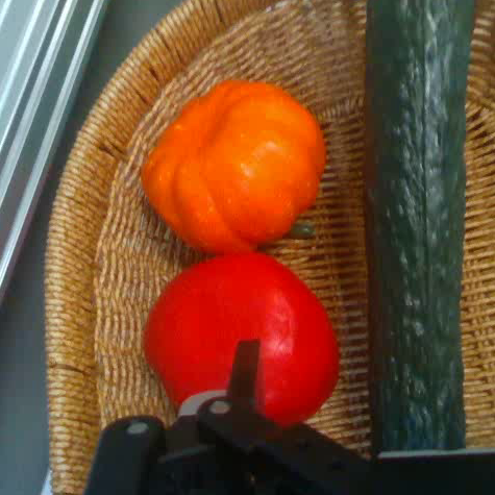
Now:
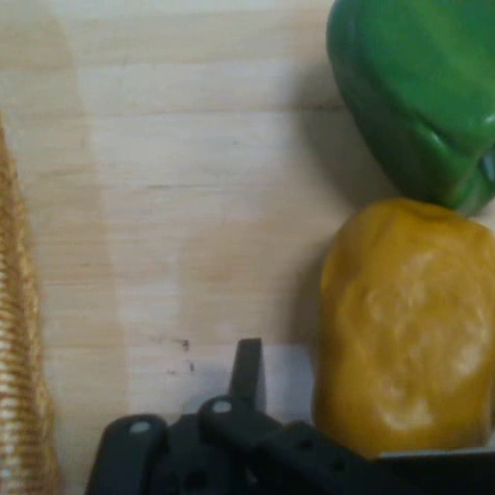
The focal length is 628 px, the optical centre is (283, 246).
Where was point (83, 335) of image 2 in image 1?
out of view
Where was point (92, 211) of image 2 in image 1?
out of view
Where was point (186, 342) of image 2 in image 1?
out of view
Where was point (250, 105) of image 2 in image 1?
out of view
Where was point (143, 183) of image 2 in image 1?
out of view
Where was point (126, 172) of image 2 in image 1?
out of view
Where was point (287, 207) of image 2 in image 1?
out of view
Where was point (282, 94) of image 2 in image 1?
out of view
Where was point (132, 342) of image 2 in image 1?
out of view
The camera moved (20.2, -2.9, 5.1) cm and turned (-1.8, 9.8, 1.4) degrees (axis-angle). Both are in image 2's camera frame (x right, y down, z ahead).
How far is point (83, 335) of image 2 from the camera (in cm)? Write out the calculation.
Same point in image 1: out of view, so can't triangulate
Estimated depth ≈ 23.7 cm
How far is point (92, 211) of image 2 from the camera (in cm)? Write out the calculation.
Same point in image 1: out of view, so can't triangulate
Estimated depth ≈ 25.0 cm
